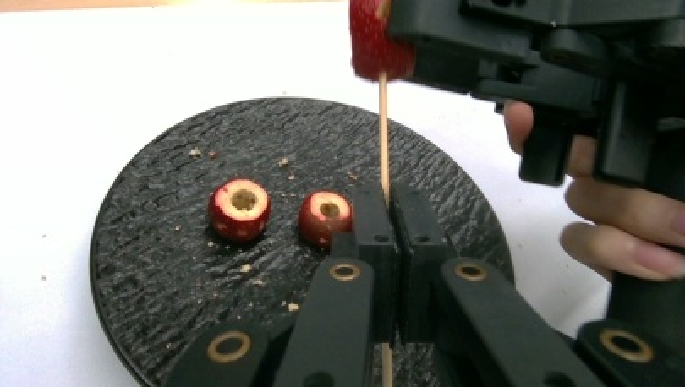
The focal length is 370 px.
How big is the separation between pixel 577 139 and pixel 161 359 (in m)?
0.181

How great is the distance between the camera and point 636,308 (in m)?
0.122

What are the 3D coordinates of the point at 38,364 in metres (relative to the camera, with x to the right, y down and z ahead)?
(-0.117, 0.066, 0.143)

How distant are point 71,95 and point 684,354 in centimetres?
34.1

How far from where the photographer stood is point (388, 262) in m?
0.079

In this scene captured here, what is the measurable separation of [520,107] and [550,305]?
0.128m

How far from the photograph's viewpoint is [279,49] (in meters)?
0.341

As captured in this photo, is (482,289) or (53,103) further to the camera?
(53,103)

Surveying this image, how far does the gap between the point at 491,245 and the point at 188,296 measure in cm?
15.7

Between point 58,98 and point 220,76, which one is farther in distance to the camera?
point 220,76

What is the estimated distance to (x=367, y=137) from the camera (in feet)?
0.834

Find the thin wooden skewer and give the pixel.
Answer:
(383, 134)

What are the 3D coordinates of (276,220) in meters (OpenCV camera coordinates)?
(-0.036, 0.015, 0.200)

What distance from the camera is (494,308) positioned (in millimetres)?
60

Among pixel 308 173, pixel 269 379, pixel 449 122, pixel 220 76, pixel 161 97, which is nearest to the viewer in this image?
pixel 269 379

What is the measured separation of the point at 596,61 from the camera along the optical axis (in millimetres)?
96

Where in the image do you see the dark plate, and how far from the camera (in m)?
(159, 269), 0.161 m

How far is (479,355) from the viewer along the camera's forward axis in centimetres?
5.5

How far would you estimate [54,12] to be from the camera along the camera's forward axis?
0.306 metres
